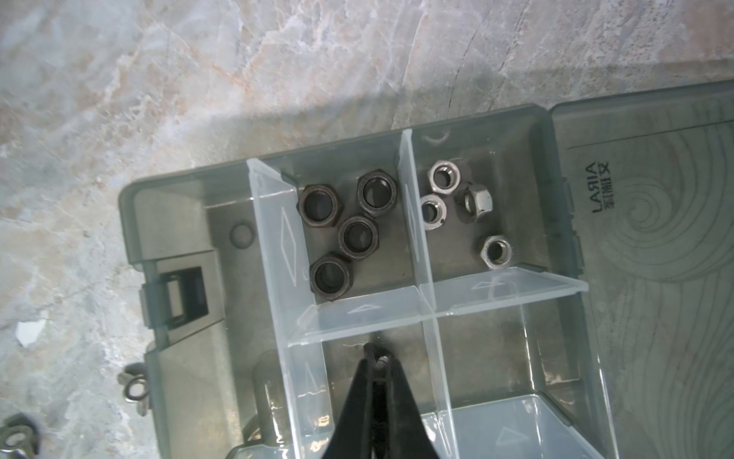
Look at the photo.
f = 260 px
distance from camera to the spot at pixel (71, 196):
6 inches.
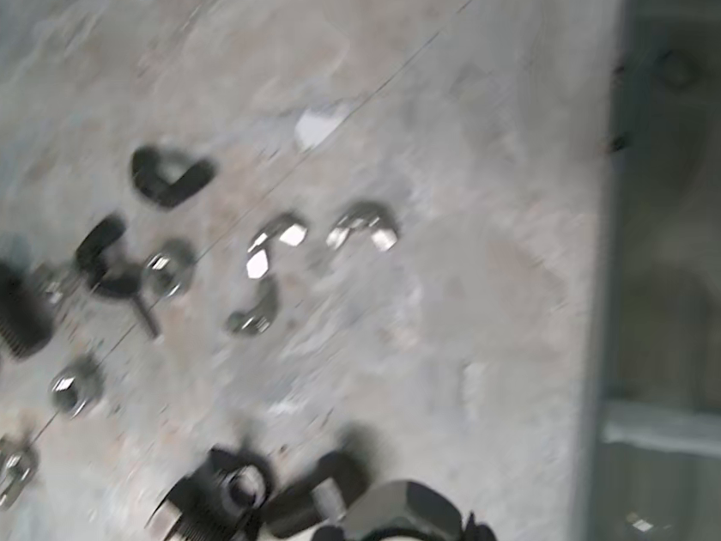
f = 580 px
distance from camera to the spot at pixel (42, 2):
11 inches.
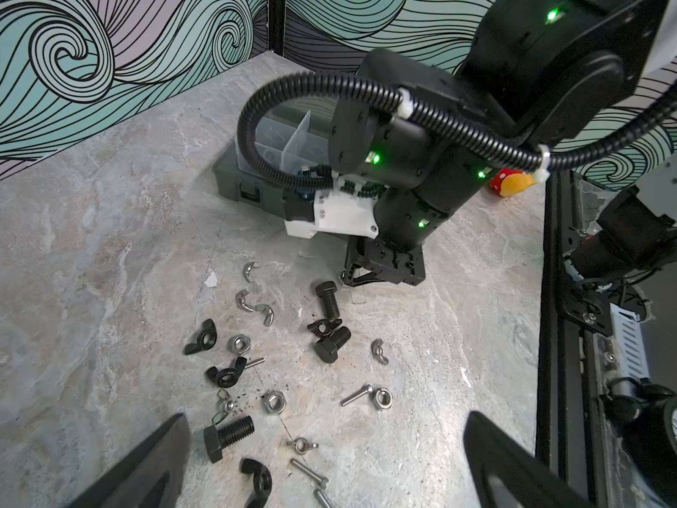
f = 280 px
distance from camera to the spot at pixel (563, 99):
6 inches.
